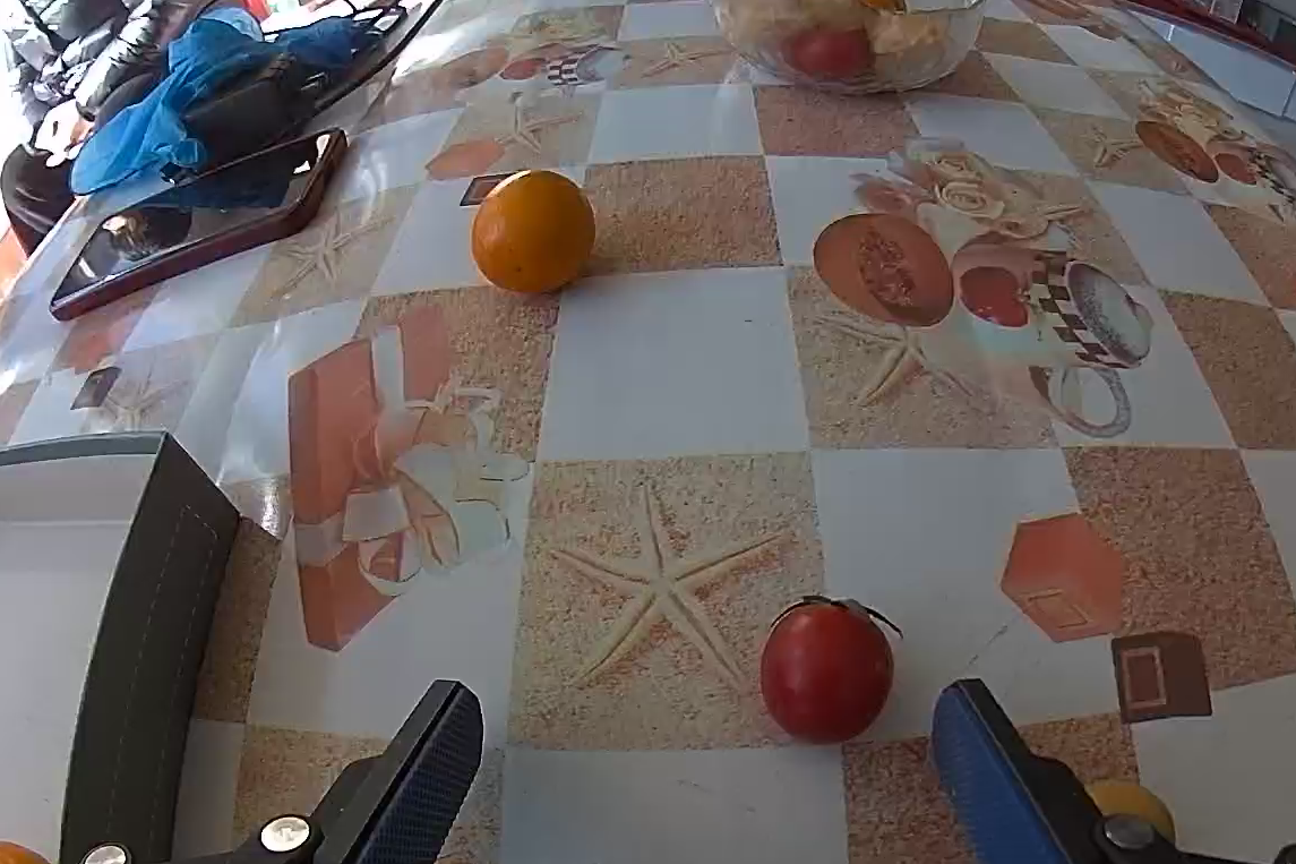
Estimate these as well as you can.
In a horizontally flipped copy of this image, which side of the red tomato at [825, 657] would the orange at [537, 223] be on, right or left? Right
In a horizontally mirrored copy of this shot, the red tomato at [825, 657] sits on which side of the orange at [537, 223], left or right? Left
